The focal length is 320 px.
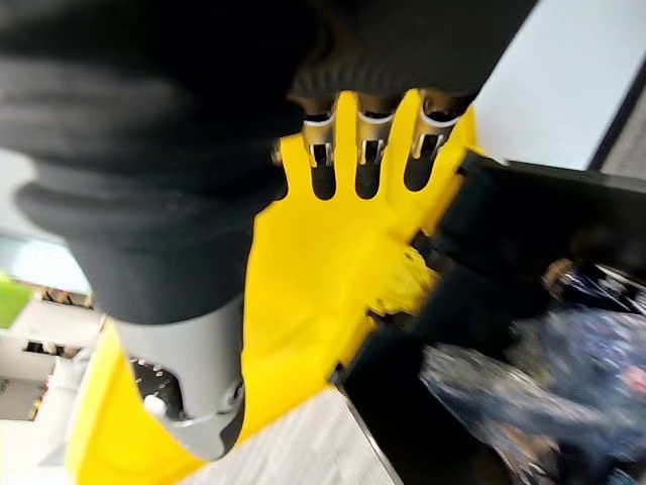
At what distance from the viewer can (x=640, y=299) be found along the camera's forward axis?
378mm

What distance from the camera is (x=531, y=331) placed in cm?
46.2

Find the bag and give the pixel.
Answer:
(526, 388)

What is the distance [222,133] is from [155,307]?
1.45 inches

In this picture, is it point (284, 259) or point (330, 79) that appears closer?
point (330, 79)

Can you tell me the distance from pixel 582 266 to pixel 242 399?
51.2 cm

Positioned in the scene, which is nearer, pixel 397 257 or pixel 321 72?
pixel 321 72

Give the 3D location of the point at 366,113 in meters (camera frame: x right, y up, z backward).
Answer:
(0.022, 0.055, -0.121)

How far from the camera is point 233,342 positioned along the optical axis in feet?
0.268

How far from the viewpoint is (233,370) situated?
0.086m

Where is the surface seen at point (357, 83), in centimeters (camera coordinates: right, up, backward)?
(1.0, 3.8, -6.8)

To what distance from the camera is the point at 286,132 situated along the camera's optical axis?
0.064 m

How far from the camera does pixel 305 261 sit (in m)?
0.331

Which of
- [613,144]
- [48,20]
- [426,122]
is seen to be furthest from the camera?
[613,144]

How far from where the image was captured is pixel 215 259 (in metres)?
0.062

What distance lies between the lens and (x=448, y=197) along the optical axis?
34.6 centimetres

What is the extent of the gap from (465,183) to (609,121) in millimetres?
415
